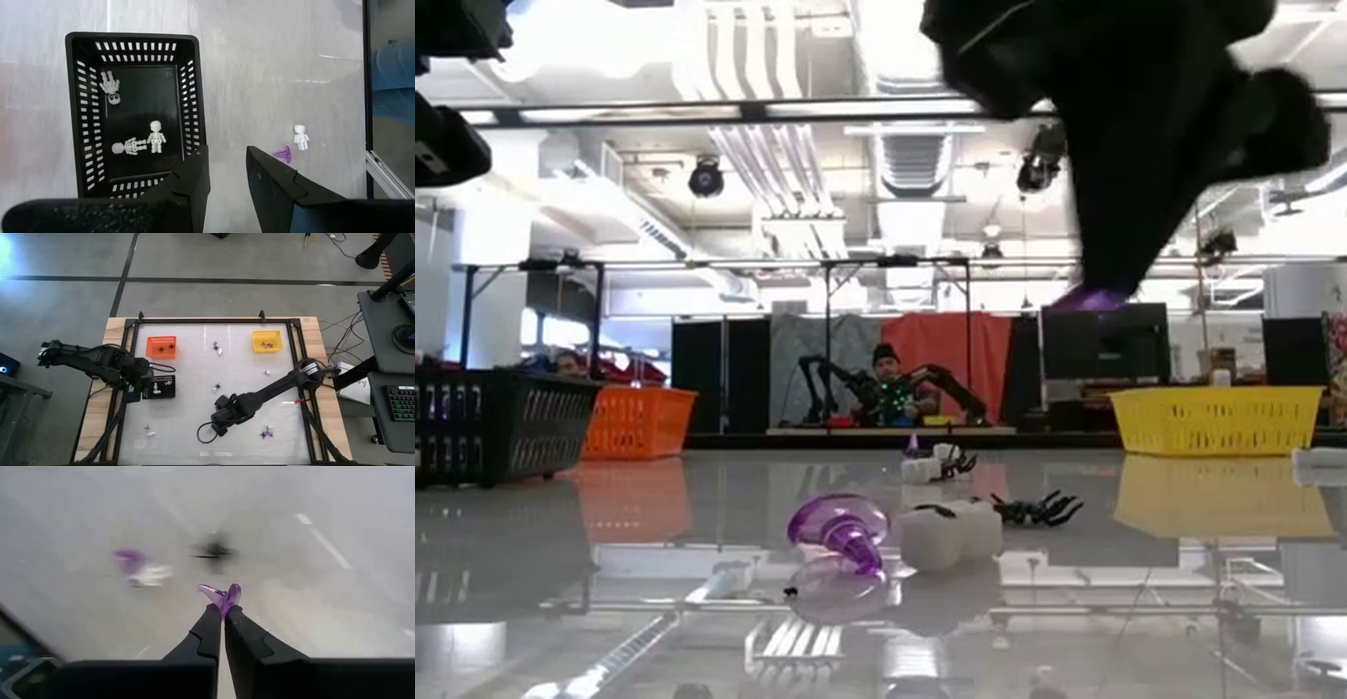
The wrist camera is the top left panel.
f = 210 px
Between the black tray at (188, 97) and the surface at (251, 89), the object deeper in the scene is the surface at (251, 89).
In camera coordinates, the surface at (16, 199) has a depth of 8.0 in.
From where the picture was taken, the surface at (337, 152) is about 12.3 in away.
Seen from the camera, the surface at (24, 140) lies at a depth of 8.1 in.
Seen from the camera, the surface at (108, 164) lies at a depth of 8.6 in.
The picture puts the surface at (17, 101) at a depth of 8.0 in.
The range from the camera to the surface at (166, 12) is 9.6 in.
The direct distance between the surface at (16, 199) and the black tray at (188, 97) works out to 7.7 in.
